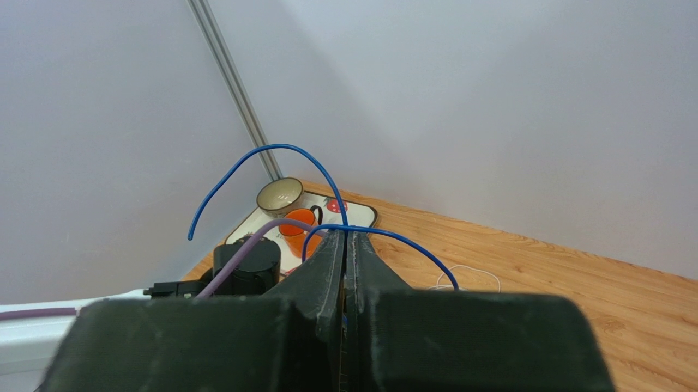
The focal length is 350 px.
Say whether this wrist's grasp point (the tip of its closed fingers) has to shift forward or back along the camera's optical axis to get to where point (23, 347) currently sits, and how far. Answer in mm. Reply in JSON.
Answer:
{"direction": "forward", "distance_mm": 163}

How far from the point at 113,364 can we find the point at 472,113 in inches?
26.10

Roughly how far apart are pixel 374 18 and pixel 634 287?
654 millimetres

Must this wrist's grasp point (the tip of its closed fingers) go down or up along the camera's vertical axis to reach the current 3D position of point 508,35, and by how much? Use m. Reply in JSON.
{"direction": "up", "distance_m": 0.252}

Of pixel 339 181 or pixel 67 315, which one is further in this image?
pixel 339 181

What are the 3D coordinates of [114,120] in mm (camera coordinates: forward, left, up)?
(739, 487, 157)

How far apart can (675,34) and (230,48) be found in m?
0.837

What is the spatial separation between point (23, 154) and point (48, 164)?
1.60 inches

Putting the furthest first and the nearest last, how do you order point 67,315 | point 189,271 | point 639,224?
point 189,271 → point 639,224 → point 67,315

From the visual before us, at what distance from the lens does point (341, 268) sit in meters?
0.100

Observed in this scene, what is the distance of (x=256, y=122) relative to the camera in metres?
1.011

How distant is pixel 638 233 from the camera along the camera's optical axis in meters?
0.598

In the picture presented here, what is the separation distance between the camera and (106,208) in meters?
0.761

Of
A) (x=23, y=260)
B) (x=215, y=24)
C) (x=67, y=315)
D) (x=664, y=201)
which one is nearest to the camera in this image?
(x=67, y=315)

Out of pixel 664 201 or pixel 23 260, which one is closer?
pixel 664 201

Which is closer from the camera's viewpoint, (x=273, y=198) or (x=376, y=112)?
(x=376, y=112)

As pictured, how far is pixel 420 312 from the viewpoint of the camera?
3.3 centimetres

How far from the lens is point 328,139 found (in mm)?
894

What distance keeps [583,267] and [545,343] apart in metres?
0.773

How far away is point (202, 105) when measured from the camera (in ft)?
2.923

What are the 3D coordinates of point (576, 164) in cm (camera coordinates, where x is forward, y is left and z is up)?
(57.8, -38.5, 5.1)

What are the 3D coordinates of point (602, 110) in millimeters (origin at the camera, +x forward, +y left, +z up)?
(508, -376, 123)

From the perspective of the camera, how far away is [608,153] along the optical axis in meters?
0.541

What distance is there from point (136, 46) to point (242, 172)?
0.407 meters

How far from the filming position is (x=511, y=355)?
0.101ft

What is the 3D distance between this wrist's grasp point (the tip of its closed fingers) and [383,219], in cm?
73.6

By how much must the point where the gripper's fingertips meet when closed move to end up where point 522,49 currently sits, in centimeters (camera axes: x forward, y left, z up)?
(36.5, -26.3, 23.2)
